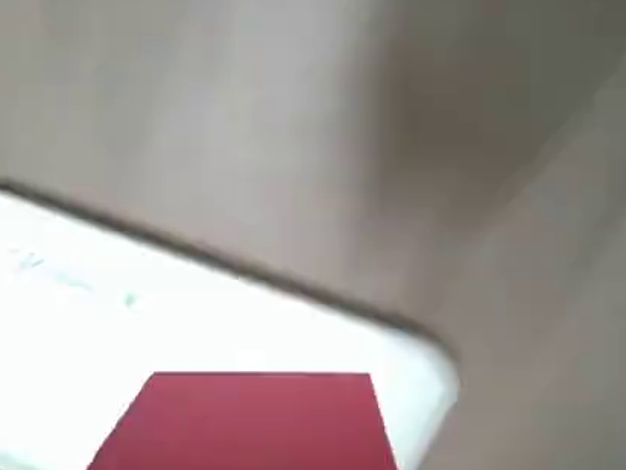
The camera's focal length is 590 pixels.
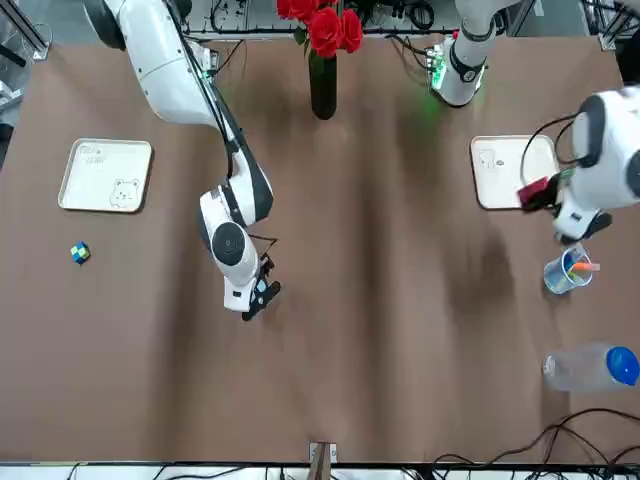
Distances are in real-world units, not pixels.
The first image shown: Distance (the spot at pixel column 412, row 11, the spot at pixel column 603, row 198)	5.0in
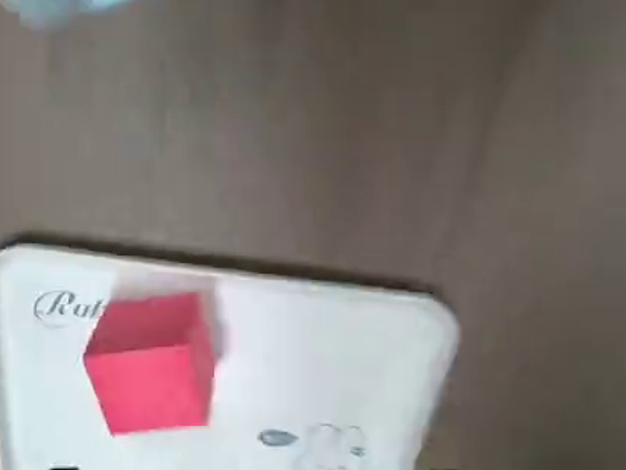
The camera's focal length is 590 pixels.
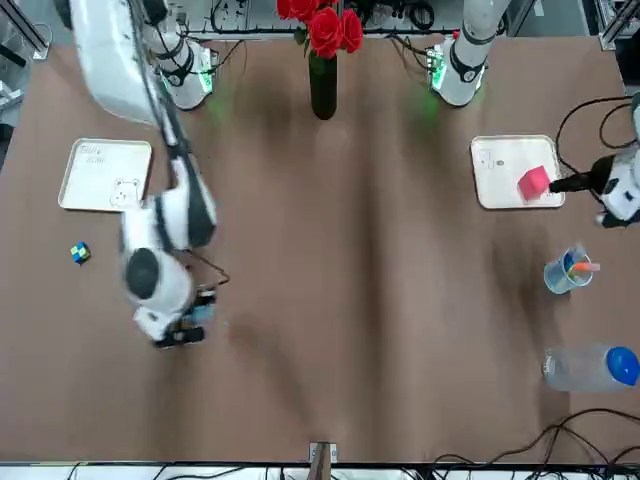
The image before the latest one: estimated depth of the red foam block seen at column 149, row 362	13.3in
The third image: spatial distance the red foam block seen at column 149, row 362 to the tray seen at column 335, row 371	5.5in
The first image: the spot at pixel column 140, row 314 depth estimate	13.7in
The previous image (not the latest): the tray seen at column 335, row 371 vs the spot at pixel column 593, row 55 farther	the tray seen at column 335, row 371
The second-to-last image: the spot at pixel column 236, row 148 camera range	13.9in
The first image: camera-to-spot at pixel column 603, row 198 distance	11.4in
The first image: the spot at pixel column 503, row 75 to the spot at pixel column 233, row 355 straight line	8.3in
